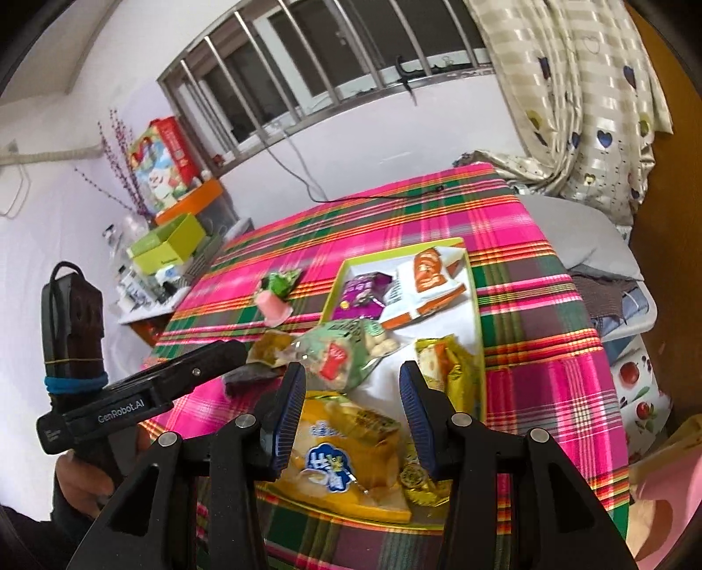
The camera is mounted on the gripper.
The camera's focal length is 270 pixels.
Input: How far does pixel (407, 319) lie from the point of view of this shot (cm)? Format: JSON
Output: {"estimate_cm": 24.0}
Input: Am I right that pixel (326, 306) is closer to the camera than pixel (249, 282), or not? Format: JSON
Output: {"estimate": true}
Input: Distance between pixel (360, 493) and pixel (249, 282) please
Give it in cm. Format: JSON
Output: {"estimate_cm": 44.4}
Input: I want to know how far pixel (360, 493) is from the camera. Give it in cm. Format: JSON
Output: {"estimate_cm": 13.4}
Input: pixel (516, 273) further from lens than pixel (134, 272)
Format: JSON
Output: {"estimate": false}
